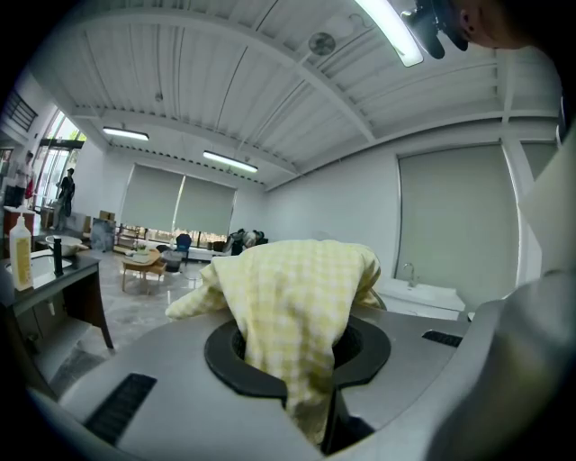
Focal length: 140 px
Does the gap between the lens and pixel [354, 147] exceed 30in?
Yes
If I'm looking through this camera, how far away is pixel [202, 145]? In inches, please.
97.1in
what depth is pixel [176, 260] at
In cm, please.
233.4cm
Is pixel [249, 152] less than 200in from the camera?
Yes
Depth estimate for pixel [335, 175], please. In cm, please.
237.3cm
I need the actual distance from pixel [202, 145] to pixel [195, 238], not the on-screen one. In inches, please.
100.3in
